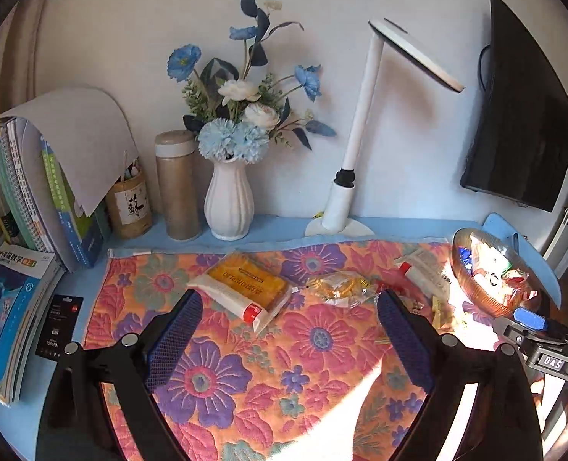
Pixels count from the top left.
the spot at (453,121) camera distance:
43.6cm
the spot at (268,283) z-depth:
33.4cm
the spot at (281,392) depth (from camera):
22.6cm
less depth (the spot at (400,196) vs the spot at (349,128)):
The spot at (349,128)
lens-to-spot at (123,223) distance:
39.1cm
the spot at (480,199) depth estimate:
60.4cm
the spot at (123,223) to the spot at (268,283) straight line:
31.6cm
